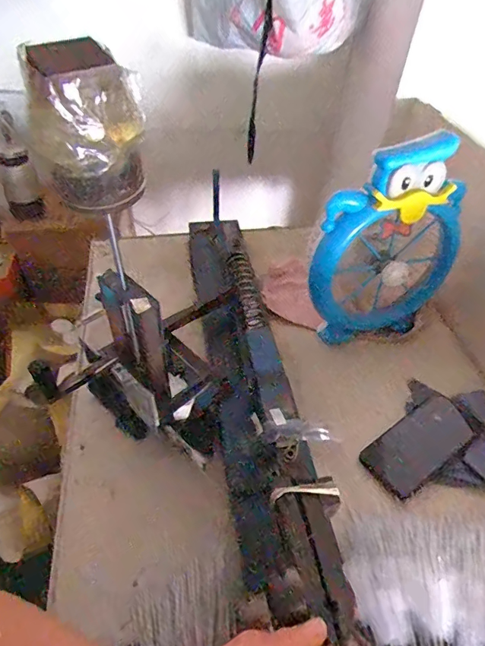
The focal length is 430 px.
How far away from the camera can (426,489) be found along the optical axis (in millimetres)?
526

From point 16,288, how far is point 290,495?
38.4 cm

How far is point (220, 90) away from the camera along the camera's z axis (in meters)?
0.983

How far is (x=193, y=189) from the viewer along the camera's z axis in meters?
1.275

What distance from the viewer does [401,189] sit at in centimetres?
53.6

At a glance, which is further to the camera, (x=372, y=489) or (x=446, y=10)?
(x=446, y=10)

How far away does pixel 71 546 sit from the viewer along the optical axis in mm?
457

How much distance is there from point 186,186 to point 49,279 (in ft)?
2.708

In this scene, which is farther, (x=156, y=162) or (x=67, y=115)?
(x=156, y=162)

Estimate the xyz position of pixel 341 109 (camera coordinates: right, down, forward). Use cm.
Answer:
(26.4, -57.0, 113.5)

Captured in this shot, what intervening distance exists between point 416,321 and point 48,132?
2.090 feet

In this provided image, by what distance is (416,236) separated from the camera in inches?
24.64

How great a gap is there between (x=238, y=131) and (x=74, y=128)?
103.3 centimetres

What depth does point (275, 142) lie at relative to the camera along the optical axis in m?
1.109

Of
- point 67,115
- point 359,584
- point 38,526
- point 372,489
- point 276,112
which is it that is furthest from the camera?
point 276,112

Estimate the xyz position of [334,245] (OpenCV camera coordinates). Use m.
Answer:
(0.129, -0.108, 0.598)

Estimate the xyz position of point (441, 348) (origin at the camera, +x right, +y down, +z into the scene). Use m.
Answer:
(0.324, 0.041, 0.694)

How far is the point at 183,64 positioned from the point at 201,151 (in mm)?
290

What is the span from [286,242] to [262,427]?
0.591m

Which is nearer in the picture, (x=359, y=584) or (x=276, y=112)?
(x=359, y=584)

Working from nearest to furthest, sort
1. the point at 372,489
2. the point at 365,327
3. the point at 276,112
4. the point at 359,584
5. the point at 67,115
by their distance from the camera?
the point at 67,115, the point at 359,584, the point at 372,489, the point at 365,327, the point at 276,112

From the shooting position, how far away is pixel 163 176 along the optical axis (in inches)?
44.90

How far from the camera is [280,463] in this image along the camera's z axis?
39.1 cm
